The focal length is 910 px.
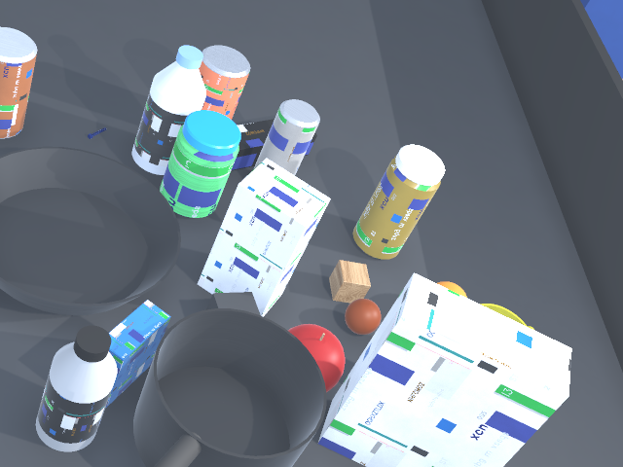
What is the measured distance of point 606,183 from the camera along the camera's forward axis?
133.3cm

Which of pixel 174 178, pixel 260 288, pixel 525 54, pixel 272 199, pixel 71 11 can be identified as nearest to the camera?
pixel 272 199

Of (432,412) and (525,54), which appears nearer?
(432,412)

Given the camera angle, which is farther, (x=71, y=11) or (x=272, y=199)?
(x=71, y=11)

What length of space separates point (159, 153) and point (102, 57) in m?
0.24

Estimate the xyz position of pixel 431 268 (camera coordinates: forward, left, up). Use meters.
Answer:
(1.222, -0.160, -0.046)

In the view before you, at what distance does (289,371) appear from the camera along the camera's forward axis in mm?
936

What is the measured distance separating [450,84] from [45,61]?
0.70 metres

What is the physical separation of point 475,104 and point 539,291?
427 mm

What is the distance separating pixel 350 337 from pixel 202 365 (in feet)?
0.65

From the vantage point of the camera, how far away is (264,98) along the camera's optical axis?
1360 millimetres

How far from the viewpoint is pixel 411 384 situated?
2.840ft

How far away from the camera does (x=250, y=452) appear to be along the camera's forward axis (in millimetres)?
913

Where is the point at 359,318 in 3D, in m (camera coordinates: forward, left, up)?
(1.059, -0.056, -0.099)

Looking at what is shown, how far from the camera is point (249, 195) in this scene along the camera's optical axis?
3.109 ft

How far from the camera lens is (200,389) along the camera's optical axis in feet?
3.10

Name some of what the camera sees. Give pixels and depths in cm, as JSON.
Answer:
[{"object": "pot", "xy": [229, 394], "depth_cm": 95.3}, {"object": "ball", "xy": [362, 316], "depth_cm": 105.9}, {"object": "bottle", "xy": [168, 109], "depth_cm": 109.0}, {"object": "jar", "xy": [398, 201], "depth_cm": 112.5}]

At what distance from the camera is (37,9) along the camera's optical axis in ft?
4.32
